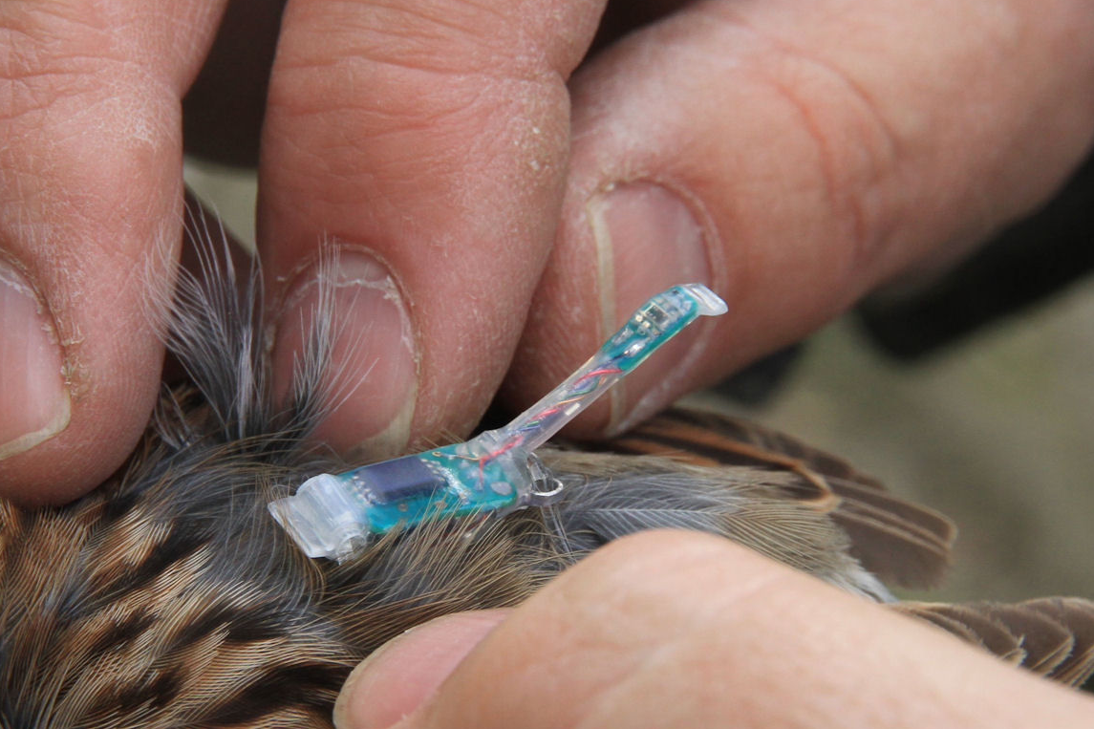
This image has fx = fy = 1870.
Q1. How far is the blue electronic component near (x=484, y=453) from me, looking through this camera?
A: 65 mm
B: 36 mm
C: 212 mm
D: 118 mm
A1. D

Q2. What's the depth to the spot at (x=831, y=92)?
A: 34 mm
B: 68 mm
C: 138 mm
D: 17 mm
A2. C

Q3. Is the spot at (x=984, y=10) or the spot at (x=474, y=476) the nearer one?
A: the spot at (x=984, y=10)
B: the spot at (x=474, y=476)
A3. B

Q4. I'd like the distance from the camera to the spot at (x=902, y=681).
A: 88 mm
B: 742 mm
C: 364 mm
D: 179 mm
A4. A

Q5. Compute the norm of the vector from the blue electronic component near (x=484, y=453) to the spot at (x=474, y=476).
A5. 2 mm

